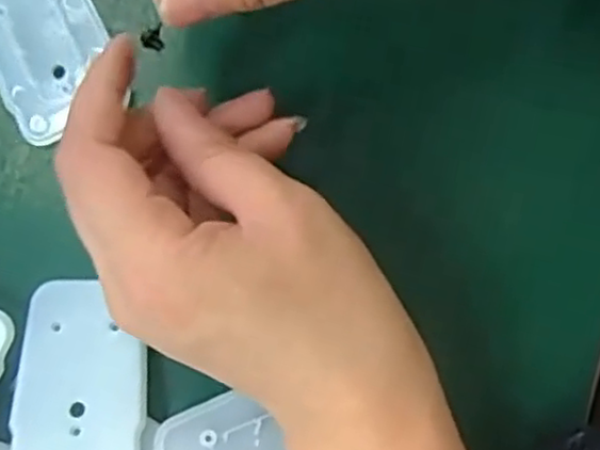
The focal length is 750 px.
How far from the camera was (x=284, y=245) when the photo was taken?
19.6 centimetres

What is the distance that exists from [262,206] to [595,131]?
167 mm

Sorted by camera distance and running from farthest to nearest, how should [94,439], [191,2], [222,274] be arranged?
[94,439] → [191,2] → [222,274]

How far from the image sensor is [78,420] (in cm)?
25.3

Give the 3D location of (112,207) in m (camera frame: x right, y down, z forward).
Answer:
(-0.048, -0.004, 0.189)

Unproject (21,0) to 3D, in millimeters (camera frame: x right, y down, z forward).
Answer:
(-103, -83, 271)

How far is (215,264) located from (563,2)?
185 mm

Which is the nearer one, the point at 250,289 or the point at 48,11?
the point at 250,289

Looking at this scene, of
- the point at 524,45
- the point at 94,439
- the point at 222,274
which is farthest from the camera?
the point at 524,45

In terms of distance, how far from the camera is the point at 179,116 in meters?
0.222

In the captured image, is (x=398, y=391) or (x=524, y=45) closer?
(x=398, y=391)

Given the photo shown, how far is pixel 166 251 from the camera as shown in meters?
0.187

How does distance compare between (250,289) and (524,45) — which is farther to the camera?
(524,45)

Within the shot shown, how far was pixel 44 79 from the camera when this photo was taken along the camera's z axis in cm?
27.4

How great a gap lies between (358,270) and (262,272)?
29 millimetres

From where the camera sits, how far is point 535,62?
30.5 centimetres

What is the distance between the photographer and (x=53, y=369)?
25.9 centimetres

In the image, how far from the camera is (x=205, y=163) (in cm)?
21.3

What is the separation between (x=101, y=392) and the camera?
257mm

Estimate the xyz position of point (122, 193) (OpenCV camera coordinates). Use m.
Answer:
(-0.046, -0.008, 0.191)

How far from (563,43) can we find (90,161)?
0.198 meters

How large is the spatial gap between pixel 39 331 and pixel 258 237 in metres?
0.110

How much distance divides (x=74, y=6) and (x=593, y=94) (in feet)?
0.670
